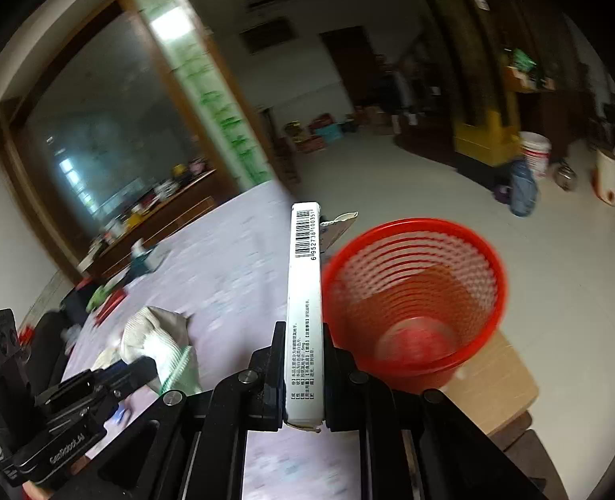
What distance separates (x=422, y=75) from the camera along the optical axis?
226.0cm

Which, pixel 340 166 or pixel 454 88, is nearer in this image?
pixel 454 88

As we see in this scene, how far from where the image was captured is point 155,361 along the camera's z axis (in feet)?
0.446

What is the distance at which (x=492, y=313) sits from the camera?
17.2 cm

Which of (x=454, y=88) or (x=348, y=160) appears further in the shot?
(x=348, y=160)

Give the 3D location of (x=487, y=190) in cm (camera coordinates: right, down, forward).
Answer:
(139.8, -48.6, 148.9)

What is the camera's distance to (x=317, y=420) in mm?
69

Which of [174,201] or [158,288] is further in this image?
[174,201]

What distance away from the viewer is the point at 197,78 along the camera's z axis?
97.9cm

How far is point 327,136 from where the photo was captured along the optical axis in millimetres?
4031

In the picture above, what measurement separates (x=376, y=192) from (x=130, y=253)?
1.948 meters

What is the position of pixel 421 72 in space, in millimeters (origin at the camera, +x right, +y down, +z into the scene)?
(1455, -2257, 2238)

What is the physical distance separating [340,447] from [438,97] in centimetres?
336.8

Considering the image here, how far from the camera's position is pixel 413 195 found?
1.805 meters

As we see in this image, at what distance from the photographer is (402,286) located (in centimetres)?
34.0

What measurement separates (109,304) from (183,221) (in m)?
0.685

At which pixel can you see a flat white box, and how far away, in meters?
(303, 305), 0.099 meters

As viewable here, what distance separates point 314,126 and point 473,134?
10.556ft
